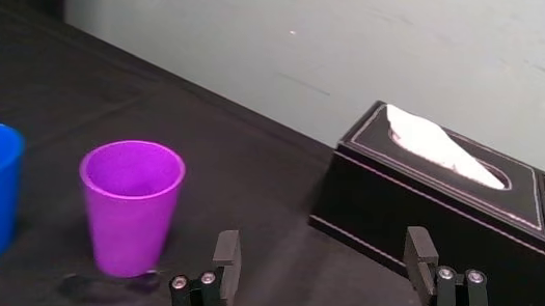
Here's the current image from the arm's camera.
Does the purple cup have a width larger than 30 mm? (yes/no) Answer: yes
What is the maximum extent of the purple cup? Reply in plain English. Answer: Somewhere around 94 mm.
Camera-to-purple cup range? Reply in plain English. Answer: Maybe 306 mm.
